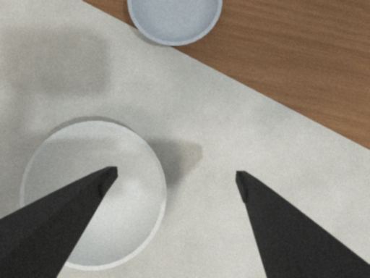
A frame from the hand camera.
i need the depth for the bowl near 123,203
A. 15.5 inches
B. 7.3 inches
B

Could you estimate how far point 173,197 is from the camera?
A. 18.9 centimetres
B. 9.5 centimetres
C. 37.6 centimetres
A

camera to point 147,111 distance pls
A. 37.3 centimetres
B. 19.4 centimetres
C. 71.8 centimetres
B

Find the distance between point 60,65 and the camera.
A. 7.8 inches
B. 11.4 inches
A

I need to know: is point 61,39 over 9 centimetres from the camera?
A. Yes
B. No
A

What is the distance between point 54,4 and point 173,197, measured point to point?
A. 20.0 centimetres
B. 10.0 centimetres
A

